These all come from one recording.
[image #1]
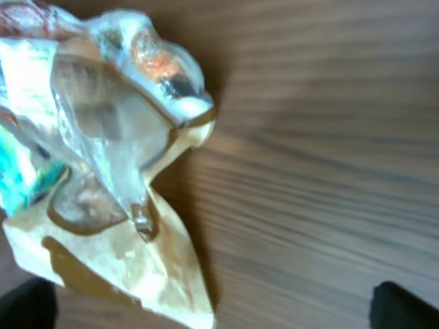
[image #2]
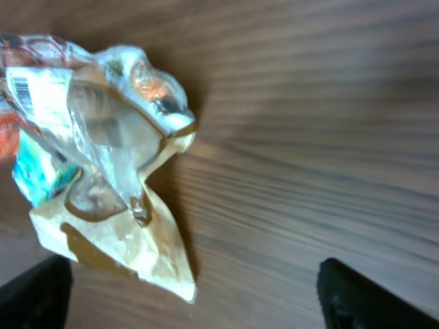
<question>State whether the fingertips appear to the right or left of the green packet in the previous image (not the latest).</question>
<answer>right</answer>
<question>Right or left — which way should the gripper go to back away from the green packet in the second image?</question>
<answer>right</answer>
